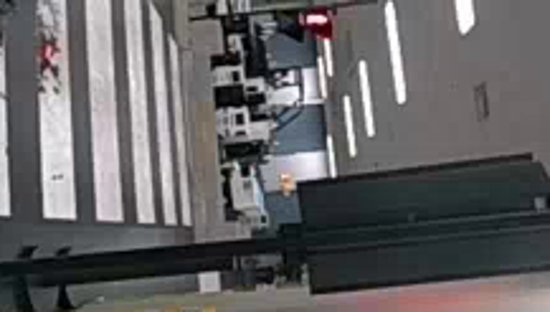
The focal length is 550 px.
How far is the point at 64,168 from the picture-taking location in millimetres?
2822

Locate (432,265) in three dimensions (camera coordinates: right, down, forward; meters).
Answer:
(0.435, 0.308, 1.603)

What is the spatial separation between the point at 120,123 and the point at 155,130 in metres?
1.168

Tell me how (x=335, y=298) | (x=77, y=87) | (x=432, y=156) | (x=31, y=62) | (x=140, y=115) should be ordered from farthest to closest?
(x=432, y=156), (x=140, y=115), (x=77, y=87), (x=31, y=62), (x=335, y=298)

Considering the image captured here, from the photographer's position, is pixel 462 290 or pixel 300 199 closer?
pixel 300 199

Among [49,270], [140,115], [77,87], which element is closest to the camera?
[49,270]

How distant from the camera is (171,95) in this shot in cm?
613.2

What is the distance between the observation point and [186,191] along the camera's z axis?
652.7cm

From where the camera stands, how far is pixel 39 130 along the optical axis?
2.552m

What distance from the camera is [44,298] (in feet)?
7.735

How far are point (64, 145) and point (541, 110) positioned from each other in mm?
2695

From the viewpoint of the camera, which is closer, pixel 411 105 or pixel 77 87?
pixel 77 87

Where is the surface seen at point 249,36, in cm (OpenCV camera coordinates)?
(-40.6, -179.0, 829.5)

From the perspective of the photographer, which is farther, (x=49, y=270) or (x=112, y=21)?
(x=112, y=21)

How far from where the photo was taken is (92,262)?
1538mm

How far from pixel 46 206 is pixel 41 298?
44.8 centimetres

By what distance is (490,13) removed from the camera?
3.897m

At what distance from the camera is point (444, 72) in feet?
15.699

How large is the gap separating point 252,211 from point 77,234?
5521 mm

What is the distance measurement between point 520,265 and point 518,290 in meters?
0.723

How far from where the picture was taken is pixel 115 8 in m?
4.178

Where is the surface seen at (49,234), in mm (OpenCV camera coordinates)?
(-1089, 379, 2543)

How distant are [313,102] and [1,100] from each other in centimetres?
638.8
